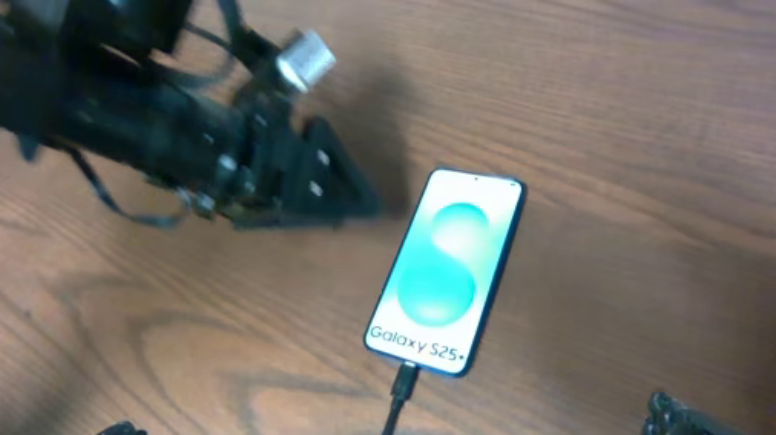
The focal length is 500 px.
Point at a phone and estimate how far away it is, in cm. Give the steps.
Position in the image: (448, 267)
Opposite edges: (399, 250), (496, 282)
Size in the image = √((496 - 399)² + (282 - 250)²) = 102 px
Actual size ≈ 7.4 cm
Distance = focal length · actual size / size in the image = 500 · 7.4 / 102 = 36.3 cm
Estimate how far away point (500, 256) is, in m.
0.35
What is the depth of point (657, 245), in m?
0.34
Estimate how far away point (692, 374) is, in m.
0.30
